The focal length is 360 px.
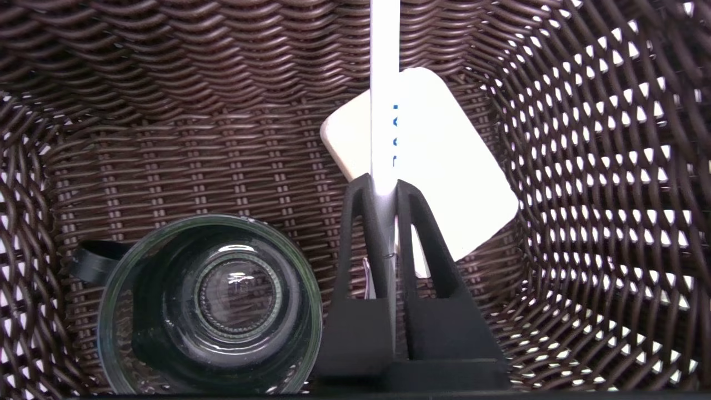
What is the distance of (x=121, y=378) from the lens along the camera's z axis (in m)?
0.121

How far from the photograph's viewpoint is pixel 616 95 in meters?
0.139

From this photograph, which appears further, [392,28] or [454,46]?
[454,46]

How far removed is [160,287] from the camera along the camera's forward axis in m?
0.149

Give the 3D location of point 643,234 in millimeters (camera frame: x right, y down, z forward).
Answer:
(112, 12, 137)

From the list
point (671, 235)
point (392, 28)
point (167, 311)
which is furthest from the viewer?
point (167, 311)

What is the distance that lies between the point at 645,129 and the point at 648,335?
79 millimetres

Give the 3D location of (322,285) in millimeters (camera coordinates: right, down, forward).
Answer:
(-17, 43, 187)

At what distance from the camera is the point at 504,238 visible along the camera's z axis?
198 mm

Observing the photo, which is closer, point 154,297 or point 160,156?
point 154,297

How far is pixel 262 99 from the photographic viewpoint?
0.188 m

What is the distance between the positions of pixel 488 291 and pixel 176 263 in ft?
0.518

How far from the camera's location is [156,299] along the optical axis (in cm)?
14.7

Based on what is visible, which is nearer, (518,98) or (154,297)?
(154,297)

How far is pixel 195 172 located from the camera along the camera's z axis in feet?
0.605

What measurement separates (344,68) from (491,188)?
9.3 cm

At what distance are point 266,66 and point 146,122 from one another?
2.91 inches

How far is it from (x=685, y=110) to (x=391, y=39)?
103 millimetres

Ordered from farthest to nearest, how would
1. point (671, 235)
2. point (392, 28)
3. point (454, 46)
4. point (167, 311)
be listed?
point (454, 46)
point (167, 311)
point (671, 235)
point (392, 28)

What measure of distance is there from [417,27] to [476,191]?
79mm

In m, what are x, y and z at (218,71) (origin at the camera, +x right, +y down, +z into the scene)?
(-0.062, -0.059, 0.162)

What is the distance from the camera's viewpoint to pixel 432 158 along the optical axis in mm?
170

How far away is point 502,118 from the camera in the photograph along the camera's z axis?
198 millimetres
